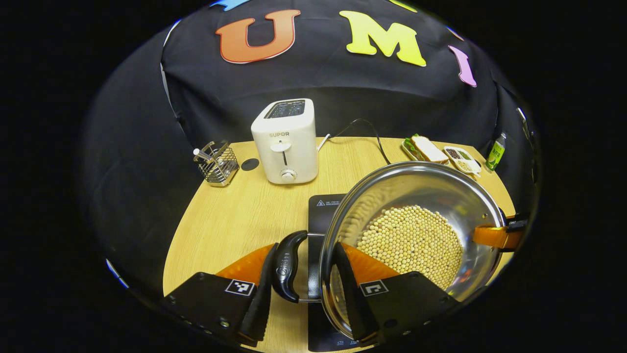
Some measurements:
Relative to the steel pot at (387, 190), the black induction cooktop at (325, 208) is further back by 6 centimetres.
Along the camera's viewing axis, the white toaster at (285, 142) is 26 centimetres out.
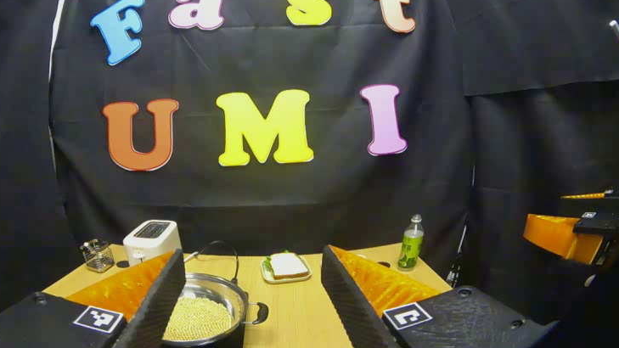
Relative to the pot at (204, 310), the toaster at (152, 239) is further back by 13 centimetres.
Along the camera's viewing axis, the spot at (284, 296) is 65 centimetres out.
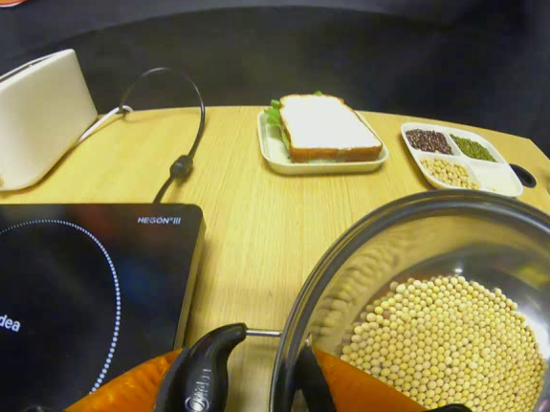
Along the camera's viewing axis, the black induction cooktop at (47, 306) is 14 centimetres out.
